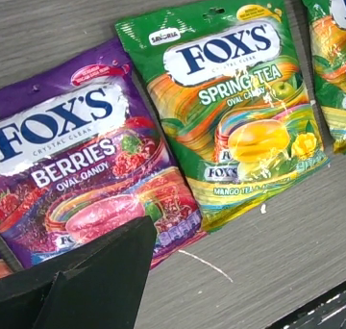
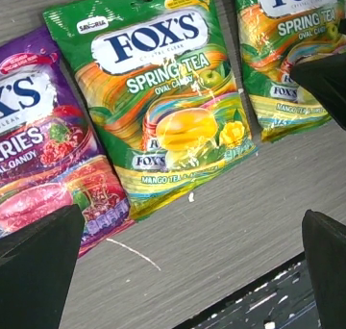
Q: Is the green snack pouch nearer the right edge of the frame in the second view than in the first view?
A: no
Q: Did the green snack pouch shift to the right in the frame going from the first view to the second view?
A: no
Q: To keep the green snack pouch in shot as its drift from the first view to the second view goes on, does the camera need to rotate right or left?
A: left
